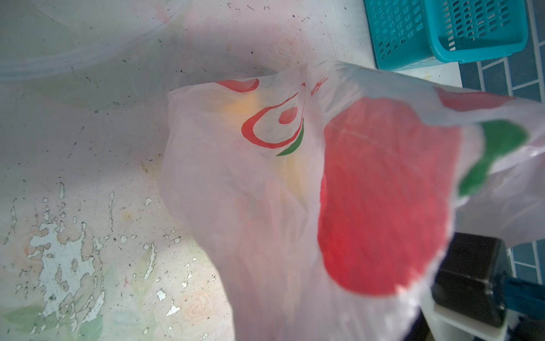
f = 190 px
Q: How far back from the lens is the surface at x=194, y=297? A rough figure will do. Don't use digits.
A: Twenty-six centimetres.
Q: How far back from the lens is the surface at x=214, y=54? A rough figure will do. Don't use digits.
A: Twenty-six centimetres.
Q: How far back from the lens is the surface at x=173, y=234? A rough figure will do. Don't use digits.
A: Twenty-five centimetres.
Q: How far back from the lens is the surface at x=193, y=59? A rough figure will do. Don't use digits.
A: Twenty-five centimetres.
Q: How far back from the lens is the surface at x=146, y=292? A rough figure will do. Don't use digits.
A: Twenty-four centimetres.
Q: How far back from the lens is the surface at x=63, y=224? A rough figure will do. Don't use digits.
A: Twenty-one centimetres.
